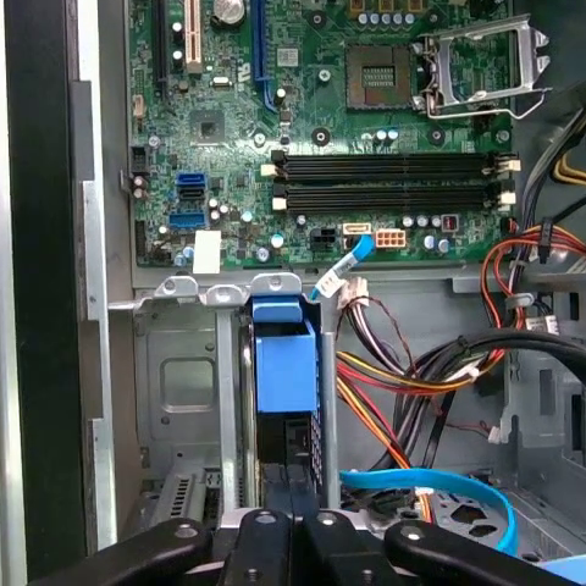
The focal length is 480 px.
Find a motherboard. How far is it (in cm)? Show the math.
Position in the image: (282, 134)
Edges: (131, 134), (510, 134)
Span in pixels = 510 - 131 = 379 px
True span ~ 24.5 cm
Depth = focal length * true span / span in pixels = 480 * 24.5 / 379 = 31.0 cm
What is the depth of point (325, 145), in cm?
31.0
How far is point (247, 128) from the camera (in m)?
0.308
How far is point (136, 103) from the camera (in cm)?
30.2
